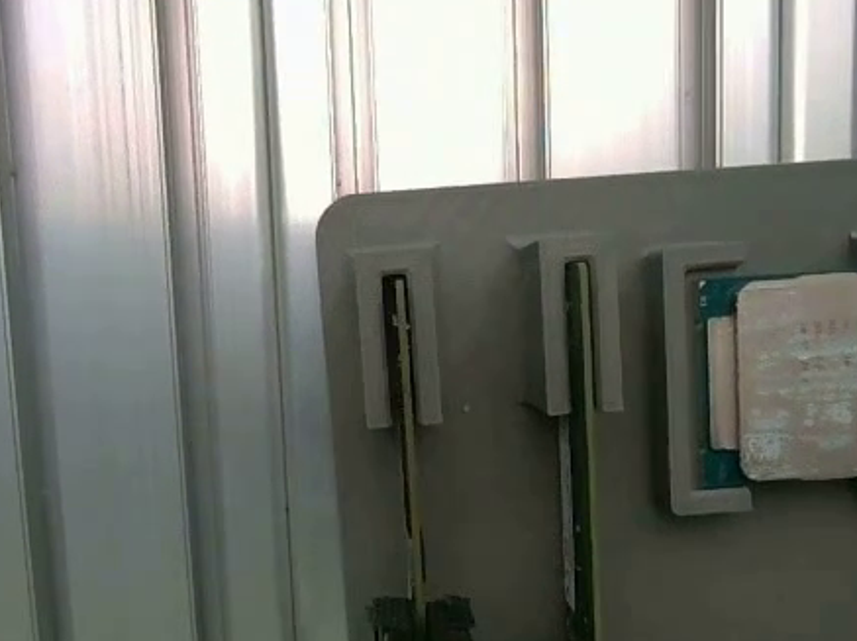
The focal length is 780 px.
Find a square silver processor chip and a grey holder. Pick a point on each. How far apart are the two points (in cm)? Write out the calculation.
Square silver processor chip: at (818, 377), depth ≈ 16.0 cm
Grey holder: at (499, 502), depth ≈ 17.6 cm
Offset in the image plane ≈ 7.0 cm
Depth offset = 17.6 − 16.0 = 1.6 cm
Straight-line distance = √(offset in the image plane² + depth offset²) = √(7.0² + 1.6²) = 7.2 cm
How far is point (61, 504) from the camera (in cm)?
18.8
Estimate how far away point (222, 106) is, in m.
0.179
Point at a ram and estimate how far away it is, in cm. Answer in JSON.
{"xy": [406, 422], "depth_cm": 15.5}
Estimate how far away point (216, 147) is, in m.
0.180
